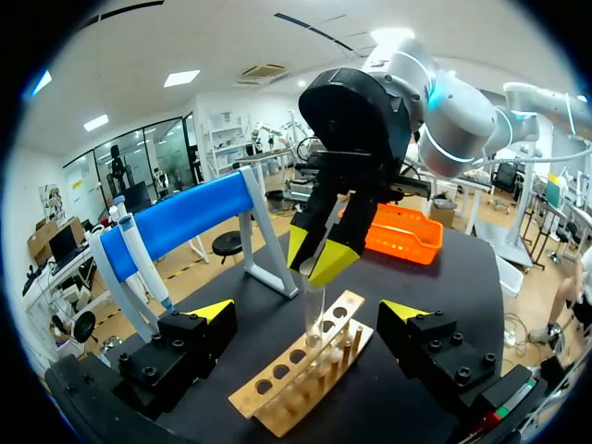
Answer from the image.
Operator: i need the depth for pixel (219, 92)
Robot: 3599 mm
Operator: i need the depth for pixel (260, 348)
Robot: 302 mm
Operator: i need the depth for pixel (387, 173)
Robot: 144 mm
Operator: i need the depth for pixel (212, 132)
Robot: 3691 mm
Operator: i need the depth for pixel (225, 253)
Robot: 1322 mm
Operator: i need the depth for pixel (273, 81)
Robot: 3642 mm
